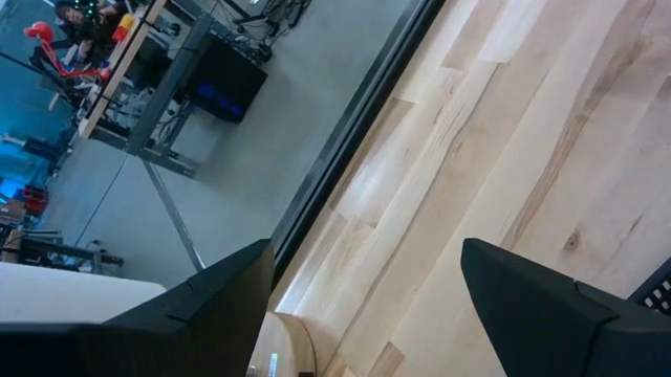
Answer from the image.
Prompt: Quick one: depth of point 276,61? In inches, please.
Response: 109

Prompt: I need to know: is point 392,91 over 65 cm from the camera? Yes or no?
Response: no

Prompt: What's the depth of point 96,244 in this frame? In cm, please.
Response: 388

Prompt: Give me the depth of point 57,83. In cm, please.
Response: 237

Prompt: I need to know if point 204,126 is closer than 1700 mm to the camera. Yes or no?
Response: no

